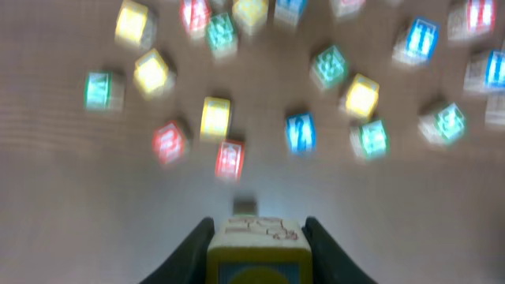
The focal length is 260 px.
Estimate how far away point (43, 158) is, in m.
0.33
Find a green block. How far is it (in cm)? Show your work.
Location: (330, 64)
Opposite edges: (318, 76), (343, 58)
Apparent span = √((343 - 318)² + (76 - 58)²) = 31 px
Actual span ≈ 3.3 cm
Depth = focal length · actual span / apparent span = 260 · 3.3 / 31 = 27.7 cm
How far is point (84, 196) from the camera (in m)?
0.33
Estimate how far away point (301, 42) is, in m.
0.31
